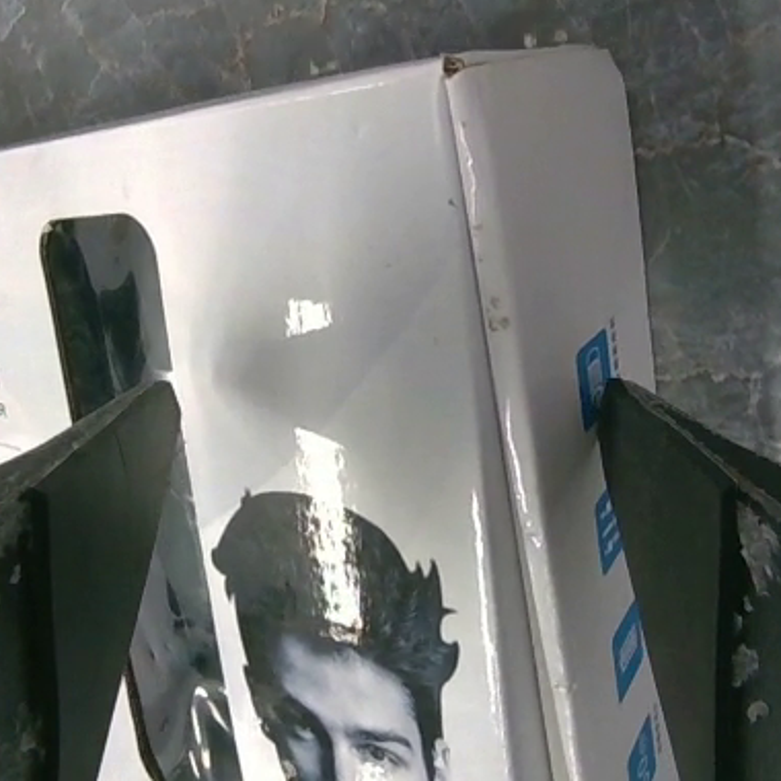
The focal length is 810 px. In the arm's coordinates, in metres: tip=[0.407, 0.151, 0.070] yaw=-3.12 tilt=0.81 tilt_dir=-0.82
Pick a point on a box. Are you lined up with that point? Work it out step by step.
Box: pixel (375, 272)
Spot straight below the gripper: (386, 401)
Error right in the picture: about 0.009 m
Error up in the picture: about 0.030 m
Picture right, in the arm's axes = (cos(yaw), sin(yaw)) = (cos(-3.12), sin(-3.12)) = (-1.000, -0.022)
Picture up, in the arm's axes = (-sin(yaw), cos(yaw)) = (0.022, -1.000)
Move = error right * picture right + error up * picture up = 0.009 * (-1.000, -0.022) + 0.030 * (0.022, -1.000) = (-0.008, -0.030) m
New position = tip + move = (0.407, 0.151) + (-0.008, -0.030) = (0.399, 0.121) m
Length of the move = sqrt((-0.008)^2 + (-0.030)^2) = 0.031 m
Lined up (within 0.02 m)? 0.031 >= 0.02, so no
